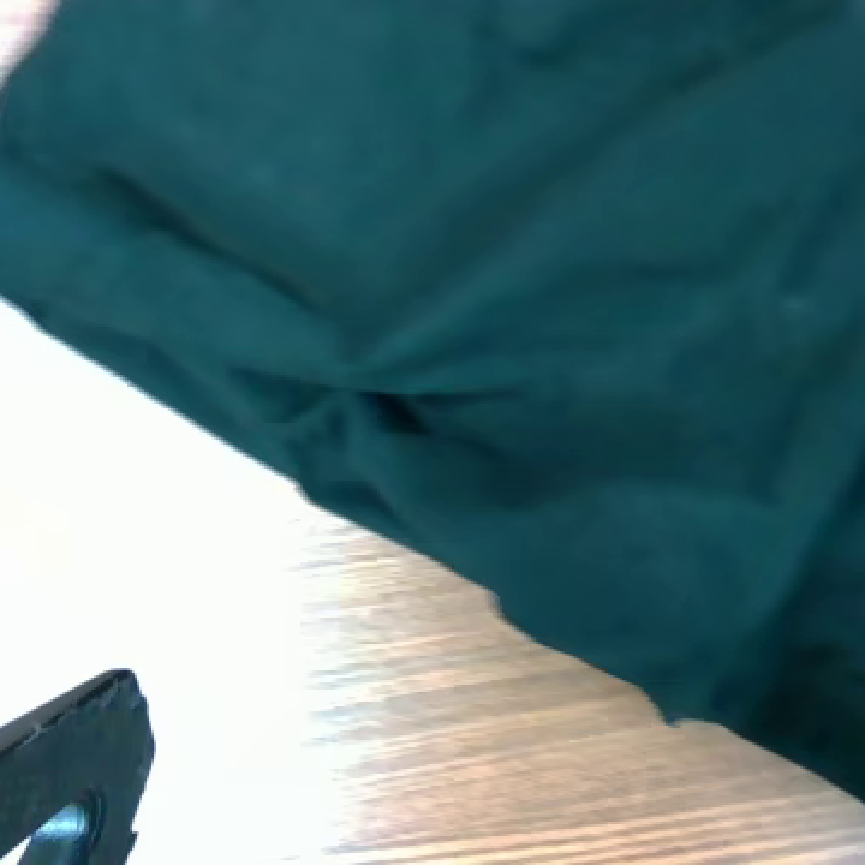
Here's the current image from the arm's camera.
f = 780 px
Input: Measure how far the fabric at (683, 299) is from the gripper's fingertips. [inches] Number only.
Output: 8.5
